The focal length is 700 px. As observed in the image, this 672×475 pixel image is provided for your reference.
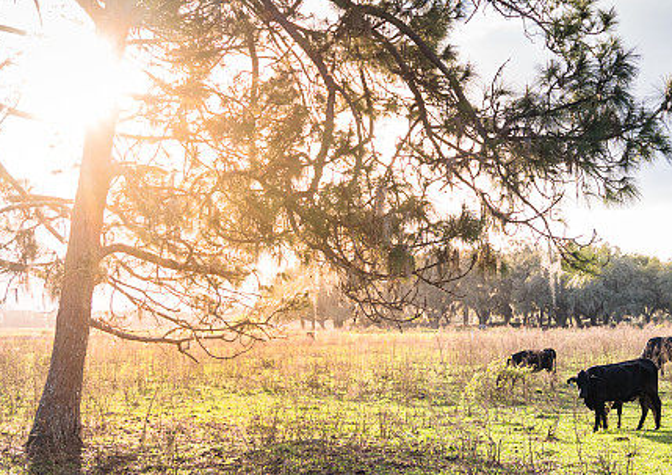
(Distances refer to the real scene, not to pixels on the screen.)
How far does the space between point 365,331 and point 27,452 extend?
4038 cm

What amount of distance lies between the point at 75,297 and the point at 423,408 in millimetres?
7259

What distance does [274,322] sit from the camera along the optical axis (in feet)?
34.7

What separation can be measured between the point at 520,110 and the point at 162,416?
884 cm

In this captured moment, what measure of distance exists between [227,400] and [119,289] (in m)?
6.25

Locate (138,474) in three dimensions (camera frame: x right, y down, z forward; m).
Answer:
(-2.40, 2.93, 9.27)

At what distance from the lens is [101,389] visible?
56.0ft

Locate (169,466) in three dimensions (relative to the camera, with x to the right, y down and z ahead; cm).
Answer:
(-210, 295, 960)

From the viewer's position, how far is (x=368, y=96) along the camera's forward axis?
10.2 metres

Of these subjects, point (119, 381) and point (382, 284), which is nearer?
point (382, 284)

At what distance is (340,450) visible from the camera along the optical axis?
10.3 m

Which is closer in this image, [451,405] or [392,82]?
[392,82]

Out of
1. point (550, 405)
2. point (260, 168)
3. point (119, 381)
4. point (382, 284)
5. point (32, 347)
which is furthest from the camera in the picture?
point (32, 347)

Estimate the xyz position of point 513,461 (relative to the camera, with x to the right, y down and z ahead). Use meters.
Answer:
(2.39, 3.00, 9.28)

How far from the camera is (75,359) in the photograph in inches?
410

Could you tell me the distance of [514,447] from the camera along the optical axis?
407 inches

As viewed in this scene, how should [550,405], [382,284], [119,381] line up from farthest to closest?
[119,381] → [550,405] → [382,284]

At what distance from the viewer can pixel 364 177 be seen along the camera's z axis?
9420 mm

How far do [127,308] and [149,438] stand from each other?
2095 millimetres

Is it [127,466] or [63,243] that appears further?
[63,243]

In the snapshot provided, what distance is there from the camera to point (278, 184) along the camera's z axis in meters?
8.93

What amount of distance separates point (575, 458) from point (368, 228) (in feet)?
14.0

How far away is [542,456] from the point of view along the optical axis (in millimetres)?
9517
